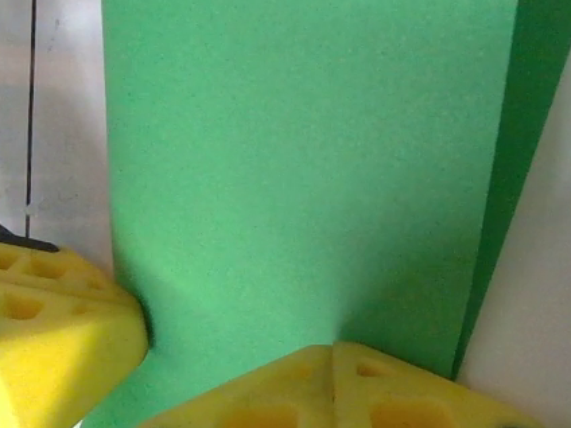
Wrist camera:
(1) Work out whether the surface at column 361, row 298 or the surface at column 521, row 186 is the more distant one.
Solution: The surface at column 361, row 298
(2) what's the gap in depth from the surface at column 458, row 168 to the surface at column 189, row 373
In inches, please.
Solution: 2.3 in
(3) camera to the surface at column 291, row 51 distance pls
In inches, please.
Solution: 3.6 in
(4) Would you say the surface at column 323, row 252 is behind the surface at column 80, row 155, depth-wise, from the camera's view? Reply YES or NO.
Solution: NO
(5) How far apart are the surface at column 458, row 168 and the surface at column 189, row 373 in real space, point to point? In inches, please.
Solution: 3.5 in
